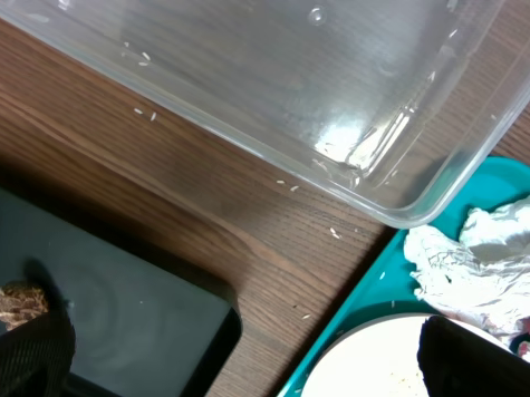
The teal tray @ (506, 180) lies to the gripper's right.
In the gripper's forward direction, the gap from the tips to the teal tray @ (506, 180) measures 175 mm.
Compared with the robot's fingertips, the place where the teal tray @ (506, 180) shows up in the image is higher.
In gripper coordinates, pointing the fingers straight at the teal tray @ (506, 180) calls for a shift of 191 mm right and 30 mm down.
